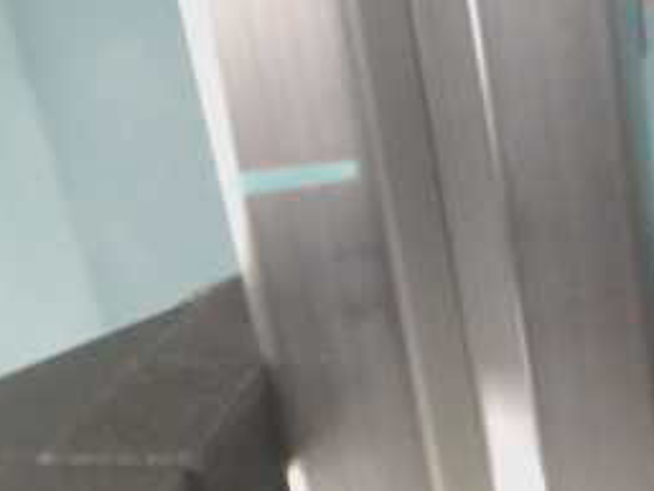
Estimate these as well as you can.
### Is the surface at (16, 31) or the surface at (365, 441) the nearer one?
A) the surface at (365, 441)
B) the surface at (16, 31)
A) the surface at (365, 441)

### How far apart, point to point, are the surface at (283, 197) and the surface at (365, 441)?
A) 1.7 inches
B) 0.8 inches
B) 0.8 inches

### What's the depth to the surface at (283, 197)?
A) 4.7 inches
B) 6.5 inches
A) 4.7 inches

### how far away is the surface at (548, 456) from the surface at (16, 31)
A) 24.6 inches
B) 15.6 inches
B) 15.6 inches

### What's the z-distance of the surface at (522, 298) from the camera?
A) 4.7 inches
B) 10.4 inches
C) 7.0 inches
D) 15.5 inches
A) 4.7 inches

### How far is the surface at (237, 156) to the surface at (522, 298)?
A) 3.6 inches
B) 1.8 inches
C) 0.9 inches
C) 0.9 inches

### The surface at (548, 456): less than 3.7 inches from camera?
A) No
B) Yes
A) No

